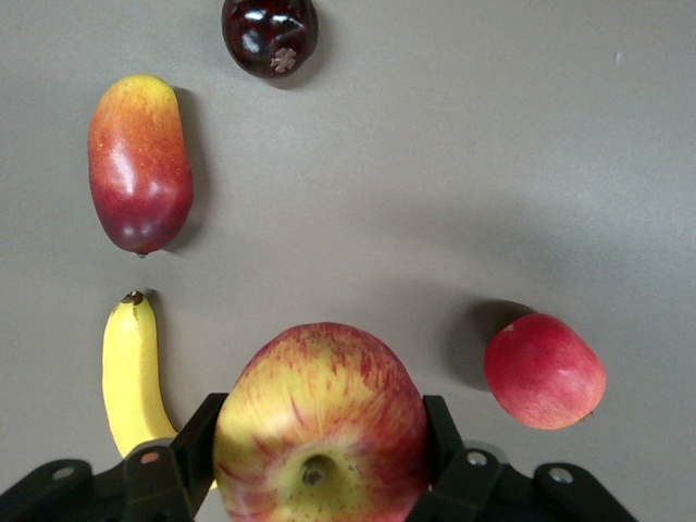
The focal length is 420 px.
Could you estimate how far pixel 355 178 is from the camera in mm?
317

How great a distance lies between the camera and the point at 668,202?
0.307 metres

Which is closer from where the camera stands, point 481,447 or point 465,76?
point 481,447

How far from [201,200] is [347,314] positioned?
14.6 centimetres

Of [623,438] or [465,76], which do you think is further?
[623,438]

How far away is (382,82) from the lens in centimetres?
30.1

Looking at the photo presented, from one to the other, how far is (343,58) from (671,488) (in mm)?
444

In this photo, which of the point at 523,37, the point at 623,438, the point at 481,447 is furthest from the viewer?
the point at 623,438

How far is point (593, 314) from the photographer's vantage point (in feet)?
1.080

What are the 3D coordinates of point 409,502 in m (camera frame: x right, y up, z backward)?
(0.017, -0.068, -0.121)

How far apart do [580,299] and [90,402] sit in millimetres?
428

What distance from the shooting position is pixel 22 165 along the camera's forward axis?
33.1 centimetres

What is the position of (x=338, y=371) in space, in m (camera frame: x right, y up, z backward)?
(-0.004, -0.030, -0.121)

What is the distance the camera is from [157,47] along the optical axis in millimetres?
305

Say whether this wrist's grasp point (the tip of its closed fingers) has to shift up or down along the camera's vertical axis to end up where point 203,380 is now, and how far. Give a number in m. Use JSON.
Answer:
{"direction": "down", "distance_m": 0.037}

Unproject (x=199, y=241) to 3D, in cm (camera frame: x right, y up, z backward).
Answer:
(-12.2, 1.9, -33.7)

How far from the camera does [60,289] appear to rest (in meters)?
0.354

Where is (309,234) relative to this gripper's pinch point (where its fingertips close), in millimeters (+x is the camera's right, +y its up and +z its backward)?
(-22, 87, -165)

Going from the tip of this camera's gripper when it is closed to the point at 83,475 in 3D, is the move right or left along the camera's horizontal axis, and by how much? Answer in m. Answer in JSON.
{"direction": "left", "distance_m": 0.058}

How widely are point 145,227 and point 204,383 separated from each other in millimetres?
151

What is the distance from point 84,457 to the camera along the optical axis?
39.1 cm

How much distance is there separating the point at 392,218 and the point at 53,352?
0.317m

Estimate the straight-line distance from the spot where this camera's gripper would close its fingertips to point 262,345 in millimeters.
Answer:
200

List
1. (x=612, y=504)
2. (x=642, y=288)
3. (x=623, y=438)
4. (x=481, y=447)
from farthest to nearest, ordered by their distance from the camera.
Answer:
(x=623, y=438) > (x=642, y=288) > (x=481, y=447) > (x=612, y=504)

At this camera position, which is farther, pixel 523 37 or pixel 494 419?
pixel 494 419

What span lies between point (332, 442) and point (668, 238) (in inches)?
12.59

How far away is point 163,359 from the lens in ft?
1.190
